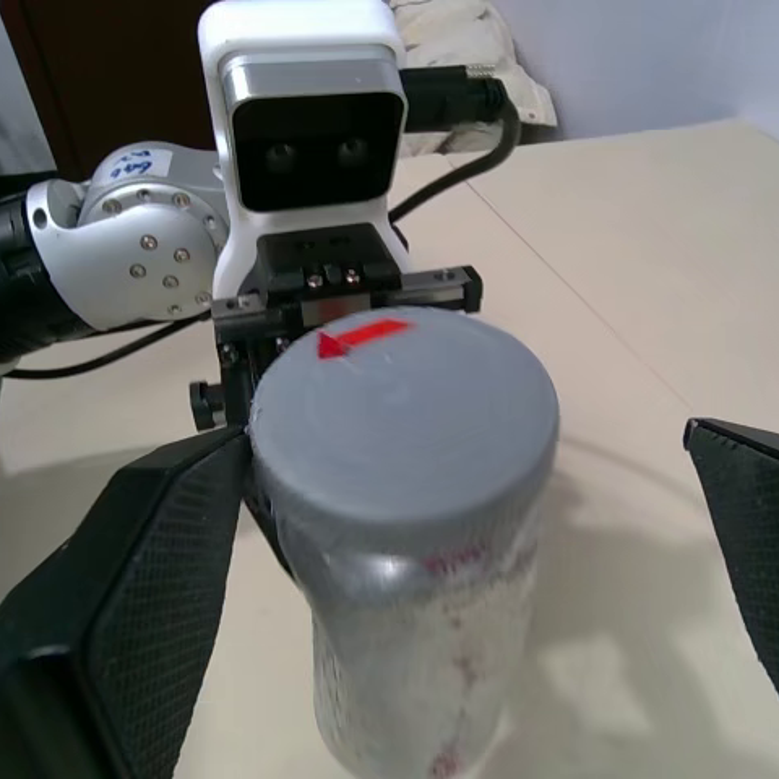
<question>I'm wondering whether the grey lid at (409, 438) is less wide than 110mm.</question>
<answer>yes</answer>
